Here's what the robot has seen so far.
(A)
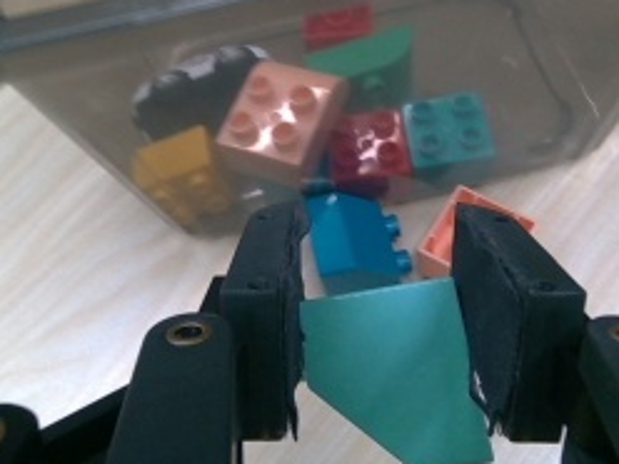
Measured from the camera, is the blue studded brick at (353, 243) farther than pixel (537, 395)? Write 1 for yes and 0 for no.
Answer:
1
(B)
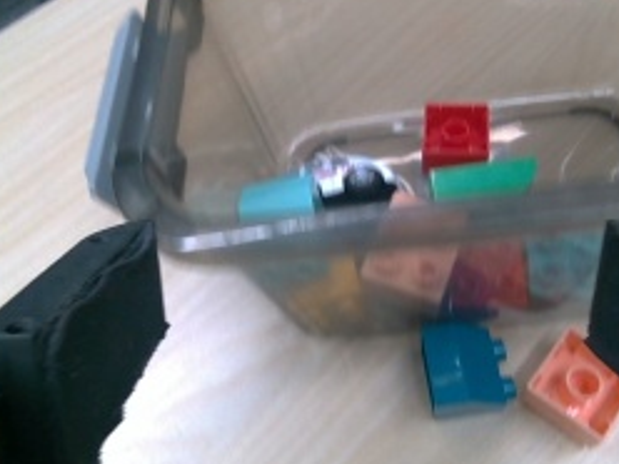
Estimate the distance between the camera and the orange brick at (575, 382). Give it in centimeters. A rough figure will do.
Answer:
approx. 21 cm
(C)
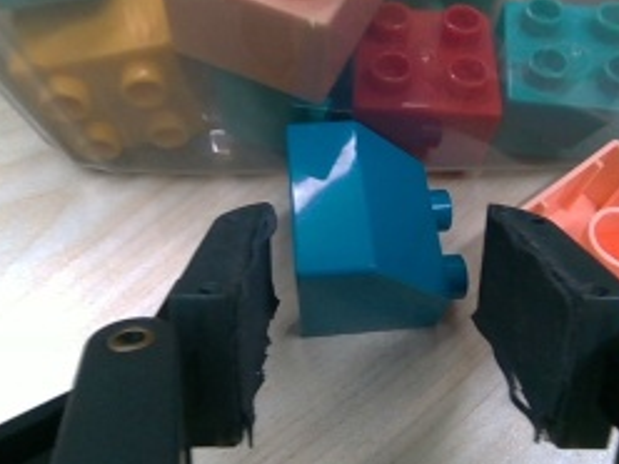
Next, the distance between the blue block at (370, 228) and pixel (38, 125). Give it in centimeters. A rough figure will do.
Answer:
approx. 8 cm
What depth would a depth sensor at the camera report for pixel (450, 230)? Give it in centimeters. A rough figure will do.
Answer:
approx. 13 cm
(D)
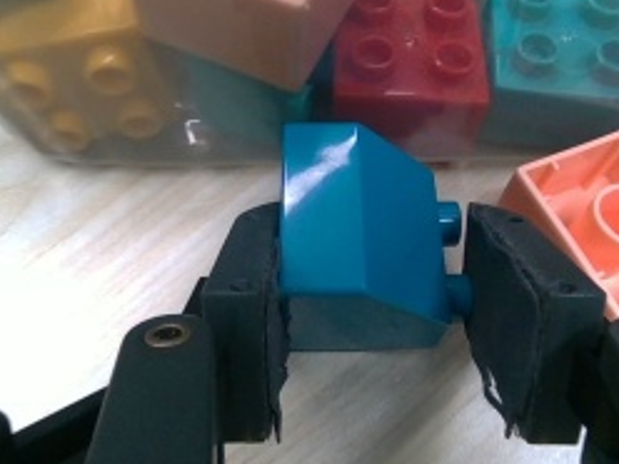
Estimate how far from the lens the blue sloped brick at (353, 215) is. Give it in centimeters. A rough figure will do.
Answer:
approx. 8 cm
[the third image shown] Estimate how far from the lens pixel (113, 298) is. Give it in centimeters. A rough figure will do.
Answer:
approx. 12 cm
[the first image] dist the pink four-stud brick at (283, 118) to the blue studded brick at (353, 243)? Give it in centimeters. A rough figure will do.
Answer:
approx. 5 cm
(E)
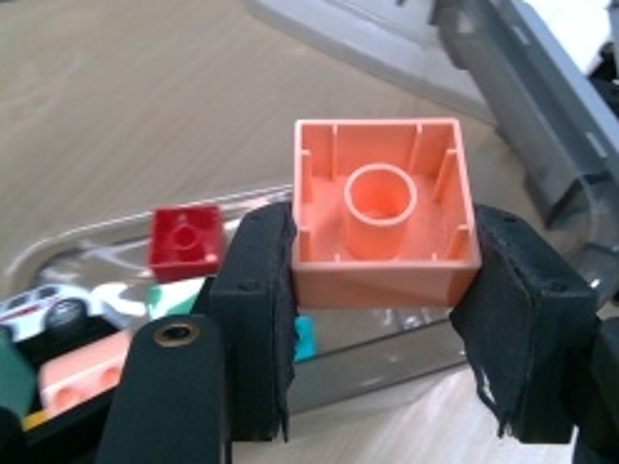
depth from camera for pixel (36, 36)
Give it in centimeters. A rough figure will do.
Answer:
approx. 21 cm
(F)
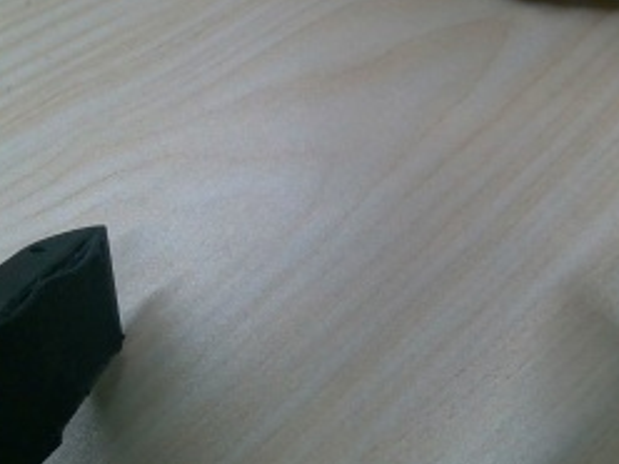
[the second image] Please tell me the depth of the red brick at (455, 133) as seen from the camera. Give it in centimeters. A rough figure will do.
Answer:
approx. 27 cm
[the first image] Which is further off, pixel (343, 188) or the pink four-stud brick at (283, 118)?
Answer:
pixel (343, 188)
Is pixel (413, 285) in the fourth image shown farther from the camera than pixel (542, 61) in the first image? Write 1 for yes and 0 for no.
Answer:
0
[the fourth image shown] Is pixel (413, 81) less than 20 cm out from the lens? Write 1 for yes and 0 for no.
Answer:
1
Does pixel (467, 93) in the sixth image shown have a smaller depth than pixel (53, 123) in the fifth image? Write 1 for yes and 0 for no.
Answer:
1
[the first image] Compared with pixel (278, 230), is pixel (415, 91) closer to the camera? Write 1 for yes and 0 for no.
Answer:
0
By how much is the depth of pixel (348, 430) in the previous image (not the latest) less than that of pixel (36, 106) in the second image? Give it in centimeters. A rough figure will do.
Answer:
14 cm
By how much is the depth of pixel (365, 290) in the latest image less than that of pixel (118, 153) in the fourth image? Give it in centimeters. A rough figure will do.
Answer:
2 cm
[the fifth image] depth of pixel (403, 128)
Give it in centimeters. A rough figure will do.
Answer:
approx. 10 cm
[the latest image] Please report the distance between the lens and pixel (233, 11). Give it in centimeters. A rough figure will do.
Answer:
approx. 13 cm
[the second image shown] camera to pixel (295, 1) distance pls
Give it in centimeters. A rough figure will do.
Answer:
approx. 26 cm
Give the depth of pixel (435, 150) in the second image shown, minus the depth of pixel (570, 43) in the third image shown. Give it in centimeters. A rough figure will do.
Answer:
17 cm
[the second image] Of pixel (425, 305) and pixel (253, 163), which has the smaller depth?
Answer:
pixel (425, 305)
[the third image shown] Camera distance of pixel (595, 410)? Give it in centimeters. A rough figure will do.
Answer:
approx. 7 cm
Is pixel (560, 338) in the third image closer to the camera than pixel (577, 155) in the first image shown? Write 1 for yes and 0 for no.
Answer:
1
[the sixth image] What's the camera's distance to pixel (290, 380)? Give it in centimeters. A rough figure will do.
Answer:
approx. 9 cm
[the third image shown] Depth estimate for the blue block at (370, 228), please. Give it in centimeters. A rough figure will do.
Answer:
approx. 9 cm
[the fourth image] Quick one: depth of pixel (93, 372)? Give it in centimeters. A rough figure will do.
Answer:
approx. 11 cm
